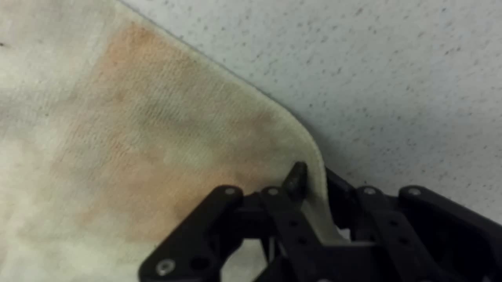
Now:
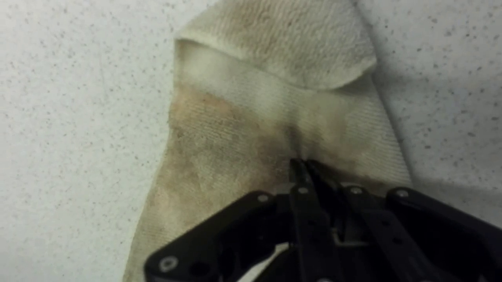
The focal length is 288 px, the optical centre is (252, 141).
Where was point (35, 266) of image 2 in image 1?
out of view
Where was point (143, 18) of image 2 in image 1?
out of view
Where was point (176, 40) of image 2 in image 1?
out of view
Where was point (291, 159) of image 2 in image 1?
moved
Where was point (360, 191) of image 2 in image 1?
on the gripper
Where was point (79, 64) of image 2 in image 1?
out of view
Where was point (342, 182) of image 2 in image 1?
moved
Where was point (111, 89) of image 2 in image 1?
out of view
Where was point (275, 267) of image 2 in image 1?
on the gripper
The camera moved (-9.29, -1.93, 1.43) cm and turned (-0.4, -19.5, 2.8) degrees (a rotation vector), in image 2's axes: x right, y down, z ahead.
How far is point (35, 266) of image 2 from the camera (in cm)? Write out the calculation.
In image 1: out of view, so can't triangulate
Depth ≈ 28.9 cm
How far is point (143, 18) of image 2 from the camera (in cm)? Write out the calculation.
In image 1: out of view, so can't triangulate
Depth ≈ 15.7 cm
